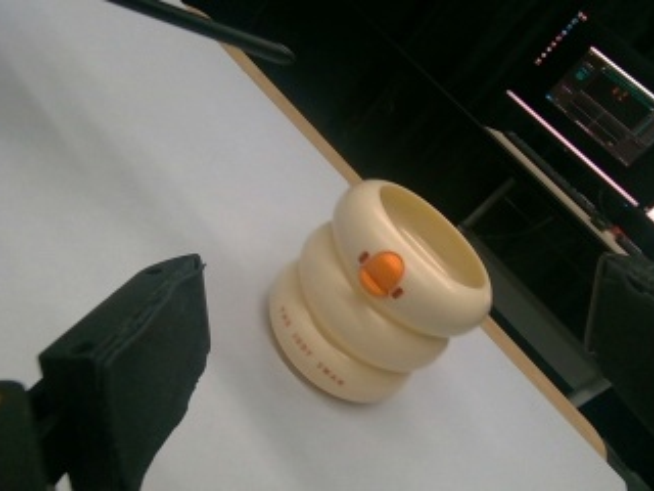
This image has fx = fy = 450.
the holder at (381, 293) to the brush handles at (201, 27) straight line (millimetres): 135
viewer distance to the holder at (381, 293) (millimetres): 204
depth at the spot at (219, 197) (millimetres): 326
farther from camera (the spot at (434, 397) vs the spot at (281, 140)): spot at (281, 140)
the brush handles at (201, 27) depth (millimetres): 183
